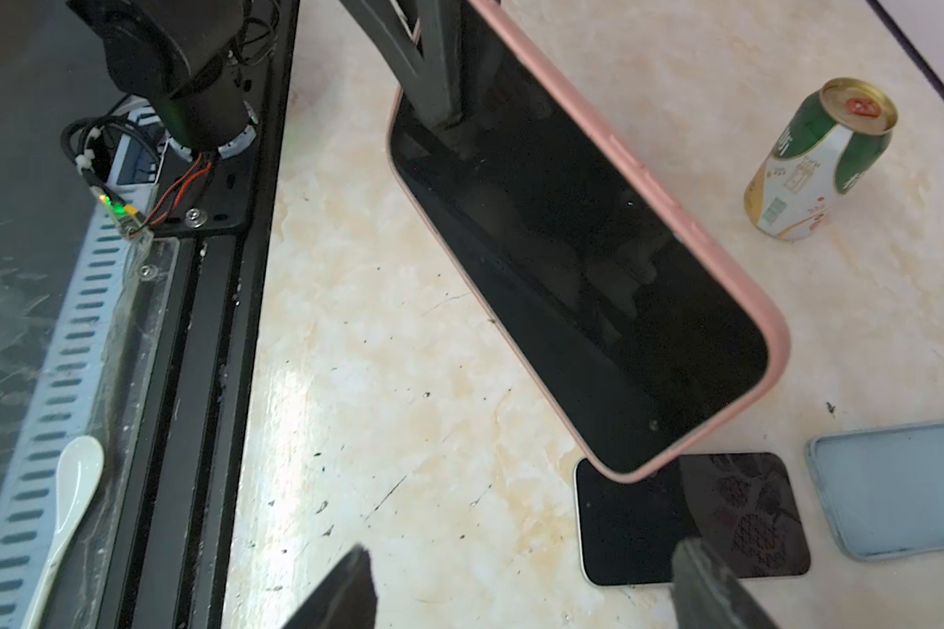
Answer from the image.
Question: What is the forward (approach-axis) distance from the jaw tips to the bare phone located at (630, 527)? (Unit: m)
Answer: Roughly 0.149 m.

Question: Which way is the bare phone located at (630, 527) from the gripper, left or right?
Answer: Should be right.

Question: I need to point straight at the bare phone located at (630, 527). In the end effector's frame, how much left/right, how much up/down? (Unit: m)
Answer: The gripper should go 0.063 m right and 0.167 m down.

